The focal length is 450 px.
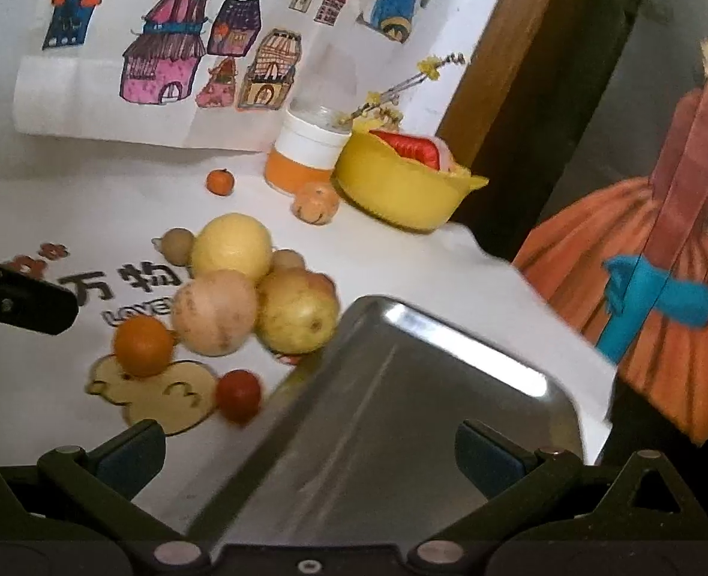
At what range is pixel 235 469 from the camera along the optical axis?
177 millimetres

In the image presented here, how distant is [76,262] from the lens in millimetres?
255

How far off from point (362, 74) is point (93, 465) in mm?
601

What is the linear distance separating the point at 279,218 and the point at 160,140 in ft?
0.48

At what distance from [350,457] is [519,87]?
0.65 m

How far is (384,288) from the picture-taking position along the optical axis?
0.42 meters

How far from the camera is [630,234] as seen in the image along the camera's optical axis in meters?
0.73

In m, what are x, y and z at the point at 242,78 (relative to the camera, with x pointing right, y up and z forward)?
(-0.110, 0.219, 0.420)

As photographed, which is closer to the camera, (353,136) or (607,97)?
(353,136)

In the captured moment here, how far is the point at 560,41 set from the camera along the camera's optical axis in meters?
0.66

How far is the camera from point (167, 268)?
29.7cm

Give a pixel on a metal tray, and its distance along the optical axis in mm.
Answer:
(400, 418), 265 mm

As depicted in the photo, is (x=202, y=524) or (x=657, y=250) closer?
(x=202, y=524)

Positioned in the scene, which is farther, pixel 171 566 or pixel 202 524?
pixel 202 524

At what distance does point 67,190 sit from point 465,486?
14.75 inches

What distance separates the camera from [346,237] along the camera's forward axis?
1.590ft

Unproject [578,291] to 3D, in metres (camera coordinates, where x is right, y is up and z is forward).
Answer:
(0.443, 0.000, 0.808)

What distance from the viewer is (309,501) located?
18.9 centimetres
